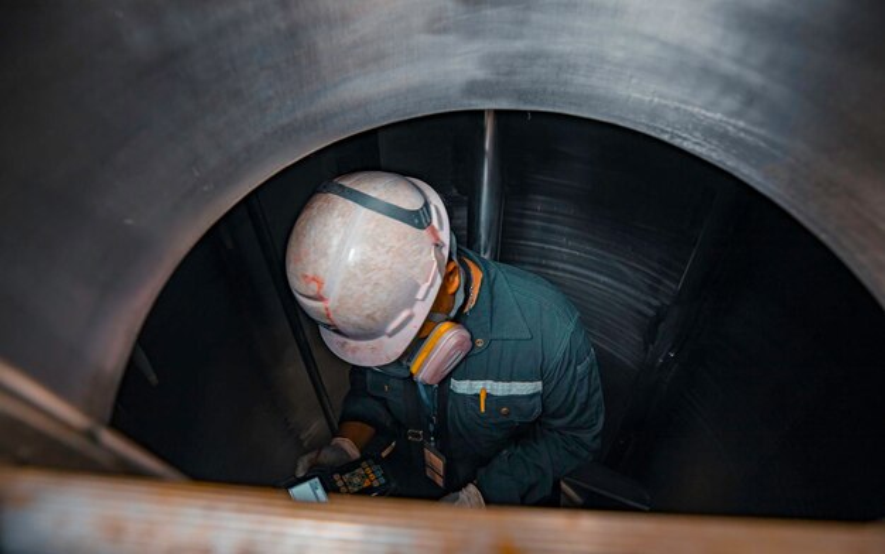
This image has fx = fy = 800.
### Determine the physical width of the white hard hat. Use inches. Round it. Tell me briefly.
8in wide.

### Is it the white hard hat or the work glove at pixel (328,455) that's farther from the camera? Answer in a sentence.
The work glove sits farther back.

